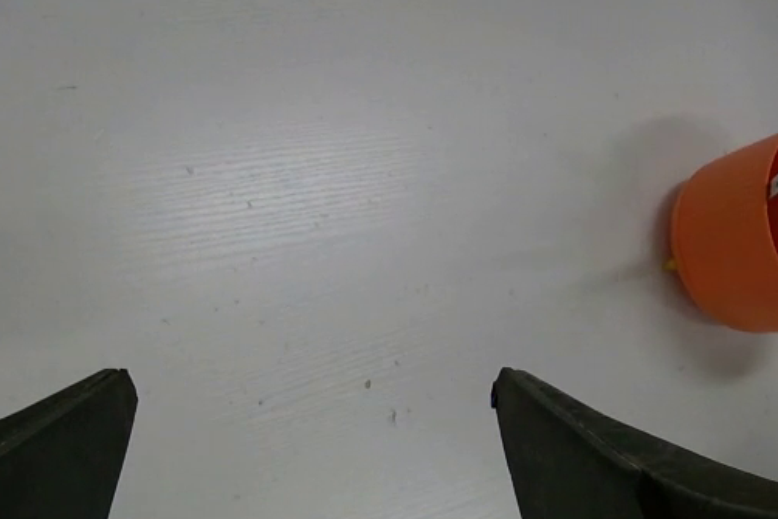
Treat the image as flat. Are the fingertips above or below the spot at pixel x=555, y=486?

In the image, the fingertips are above the spot at pixel x=555, y=486.

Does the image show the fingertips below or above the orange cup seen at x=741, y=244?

The fingertips appear below the orange cup seen at x=741, y=244 in the image.

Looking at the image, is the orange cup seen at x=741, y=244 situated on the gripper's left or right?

Right, as far as I can tell.

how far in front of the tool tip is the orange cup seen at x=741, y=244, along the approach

About 21.9cm, forward only.

